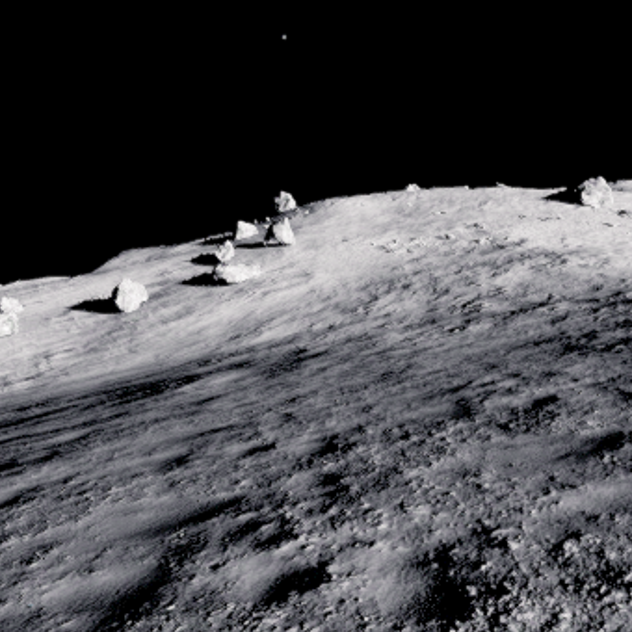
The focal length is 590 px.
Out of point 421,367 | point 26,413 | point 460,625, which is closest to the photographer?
point 460,625

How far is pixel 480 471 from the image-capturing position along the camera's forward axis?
6.47m

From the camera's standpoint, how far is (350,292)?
35.6 meters

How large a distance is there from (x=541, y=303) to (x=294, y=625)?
2228 centimetres

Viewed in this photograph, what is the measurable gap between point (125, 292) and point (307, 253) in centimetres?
1692

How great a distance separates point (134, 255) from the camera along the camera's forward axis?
253 ft

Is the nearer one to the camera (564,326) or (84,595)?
(84,595)

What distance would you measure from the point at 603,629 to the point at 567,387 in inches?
263

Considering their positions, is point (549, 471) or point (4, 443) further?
point (4, 443)

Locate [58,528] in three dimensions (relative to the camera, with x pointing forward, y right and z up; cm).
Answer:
(628, -269, -216)

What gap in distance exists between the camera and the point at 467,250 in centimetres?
4694

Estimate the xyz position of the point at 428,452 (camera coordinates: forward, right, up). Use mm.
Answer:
(7371, 1220, -1491)

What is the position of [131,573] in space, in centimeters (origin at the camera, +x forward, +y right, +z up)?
(496, -150, -200)

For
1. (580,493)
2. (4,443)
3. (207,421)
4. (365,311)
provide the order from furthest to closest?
1. (365,311)
2. (4,443)
3. (207,421)
4. (580,493)

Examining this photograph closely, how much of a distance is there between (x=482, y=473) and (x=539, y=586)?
229cm

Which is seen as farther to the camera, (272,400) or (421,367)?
(421,367)

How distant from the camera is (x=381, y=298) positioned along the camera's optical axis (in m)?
32.7

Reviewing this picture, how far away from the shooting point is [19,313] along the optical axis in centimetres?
4180

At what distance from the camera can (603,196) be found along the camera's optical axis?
64498 millimetres

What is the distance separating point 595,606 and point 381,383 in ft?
29.3

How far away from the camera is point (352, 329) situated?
26.0 m

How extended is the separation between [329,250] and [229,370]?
3206cm

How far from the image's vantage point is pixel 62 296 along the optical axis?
45.8 metres
